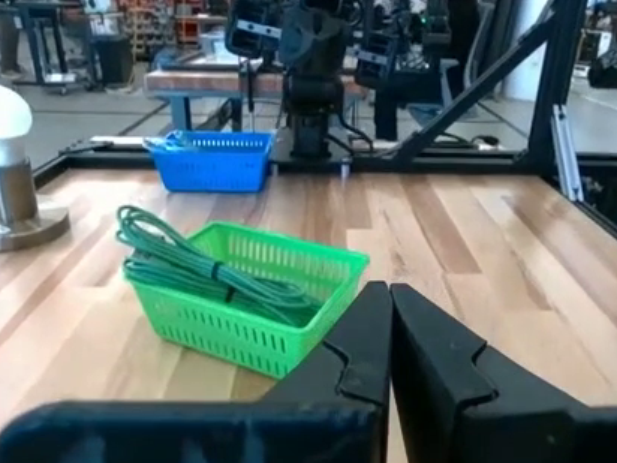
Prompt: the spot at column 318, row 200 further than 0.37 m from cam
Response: yes

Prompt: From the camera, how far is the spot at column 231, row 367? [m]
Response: 0.357 m

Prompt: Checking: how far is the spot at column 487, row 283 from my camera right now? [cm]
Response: 45.3 cm

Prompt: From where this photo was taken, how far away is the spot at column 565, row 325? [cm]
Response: 39.1 cm

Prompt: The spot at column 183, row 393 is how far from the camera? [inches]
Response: 13.2 in

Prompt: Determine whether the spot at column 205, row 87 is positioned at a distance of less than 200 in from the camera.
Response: yes

